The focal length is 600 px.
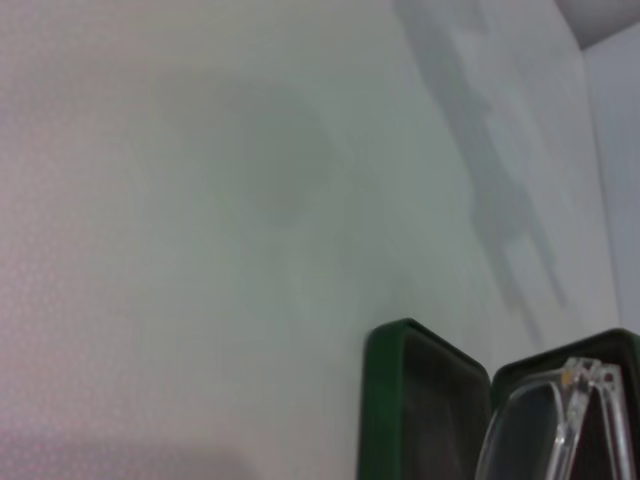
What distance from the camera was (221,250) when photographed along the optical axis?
0.611ft

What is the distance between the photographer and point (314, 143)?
24.0 cm

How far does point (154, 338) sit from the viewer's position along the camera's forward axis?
6.29 inches

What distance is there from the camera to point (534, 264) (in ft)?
1.263

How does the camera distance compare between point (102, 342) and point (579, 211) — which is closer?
point (102, 342)

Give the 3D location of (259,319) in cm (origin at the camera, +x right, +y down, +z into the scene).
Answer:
(-2.1, 2.4, 19.0)

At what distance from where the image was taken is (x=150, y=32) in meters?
0.190

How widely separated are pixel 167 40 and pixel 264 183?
0.055 metres

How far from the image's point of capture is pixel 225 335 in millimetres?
178

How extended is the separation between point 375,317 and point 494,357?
98 mm

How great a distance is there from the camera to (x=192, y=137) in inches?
7.50

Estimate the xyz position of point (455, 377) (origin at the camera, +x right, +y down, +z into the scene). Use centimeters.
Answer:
(5.3, 5.5, 24.9)

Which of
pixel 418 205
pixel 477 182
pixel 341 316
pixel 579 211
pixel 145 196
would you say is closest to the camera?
pixel 145 196

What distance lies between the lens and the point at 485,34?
1.449ft

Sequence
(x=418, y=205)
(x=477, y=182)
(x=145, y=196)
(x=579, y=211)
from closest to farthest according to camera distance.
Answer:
(x=145, y=196) → (x=418, y=205) → (x=477, y=182) → (x=579, y=211)

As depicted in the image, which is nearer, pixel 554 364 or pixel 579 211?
pixel 554 364

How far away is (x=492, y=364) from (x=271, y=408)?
0.510ft

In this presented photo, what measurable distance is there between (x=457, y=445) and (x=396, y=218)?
98 millimetres

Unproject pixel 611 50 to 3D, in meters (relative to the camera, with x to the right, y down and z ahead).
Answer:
(0.298, -0.201, 0.639)

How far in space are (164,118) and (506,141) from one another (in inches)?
11.23

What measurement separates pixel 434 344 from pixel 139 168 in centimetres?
12.9

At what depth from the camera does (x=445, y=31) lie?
384 mm

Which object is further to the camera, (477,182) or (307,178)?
(477,182)
